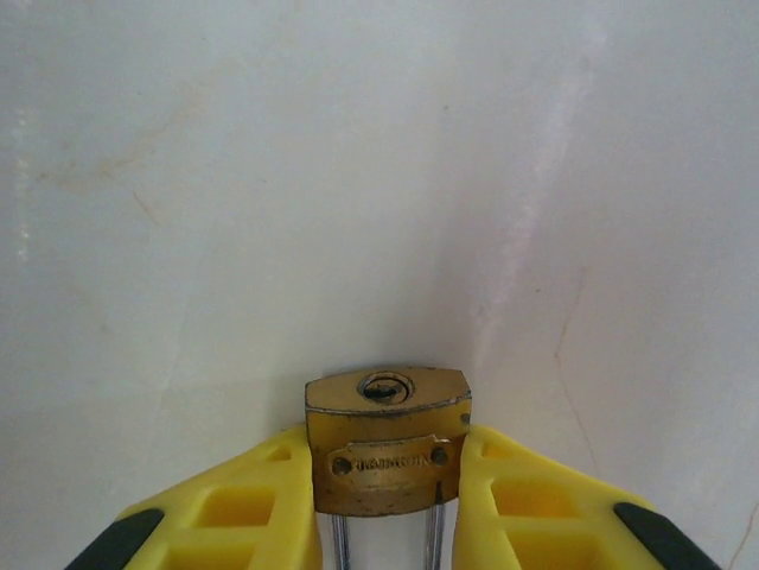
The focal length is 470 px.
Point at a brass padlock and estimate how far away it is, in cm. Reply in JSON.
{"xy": [388, 428], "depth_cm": 8.1}
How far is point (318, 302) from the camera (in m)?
0.086
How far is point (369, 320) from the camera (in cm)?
8.9
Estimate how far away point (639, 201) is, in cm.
8.8
